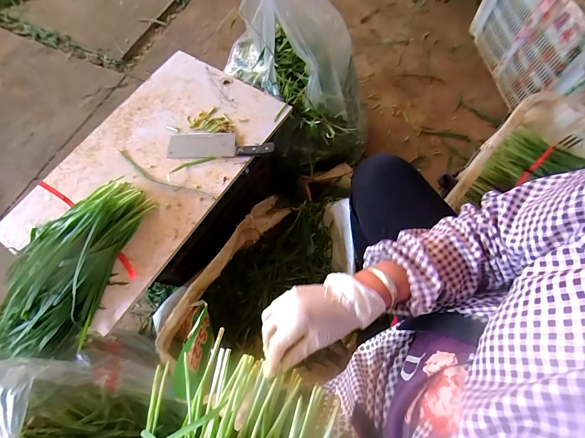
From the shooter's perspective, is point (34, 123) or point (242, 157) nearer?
point (242, 157)

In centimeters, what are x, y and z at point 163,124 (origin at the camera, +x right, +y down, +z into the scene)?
(-34.6, -25.5, 75.7)

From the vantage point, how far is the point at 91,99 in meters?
1.314

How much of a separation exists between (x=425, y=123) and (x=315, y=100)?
1.975 ft

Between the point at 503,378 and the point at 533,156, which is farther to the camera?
the point at 533,156

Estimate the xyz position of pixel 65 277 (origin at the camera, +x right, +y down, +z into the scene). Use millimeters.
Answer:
(-460, 118, 572)

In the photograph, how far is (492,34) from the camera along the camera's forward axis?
1.184 meters

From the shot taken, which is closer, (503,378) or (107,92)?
(503,378)

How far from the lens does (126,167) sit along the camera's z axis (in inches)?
28.16

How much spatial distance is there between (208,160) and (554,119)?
889 millimetres

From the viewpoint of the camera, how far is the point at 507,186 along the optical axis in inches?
29.68

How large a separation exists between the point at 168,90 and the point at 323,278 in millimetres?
701

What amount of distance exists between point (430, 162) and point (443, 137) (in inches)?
6.27

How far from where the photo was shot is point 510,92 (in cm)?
110.9

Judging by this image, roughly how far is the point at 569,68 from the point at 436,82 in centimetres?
46.4

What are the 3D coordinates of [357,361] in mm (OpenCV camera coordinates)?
(117, 254, 504)

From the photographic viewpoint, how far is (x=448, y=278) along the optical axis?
35.6cm

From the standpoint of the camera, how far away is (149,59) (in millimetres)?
1412

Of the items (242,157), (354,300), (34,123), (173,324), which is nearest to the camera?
(354,300)

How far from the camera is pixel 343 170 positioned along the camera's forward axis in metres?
0.968

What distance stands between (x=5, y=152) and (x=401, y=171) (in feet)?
5.220

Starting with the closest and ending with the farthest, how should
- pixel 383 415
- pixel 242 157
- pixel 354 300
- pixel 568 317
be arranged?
pixel 568 317, pixel 354 300, pixel 383 415, pixel 242 157

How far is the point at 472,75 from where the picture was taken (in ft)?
4.139
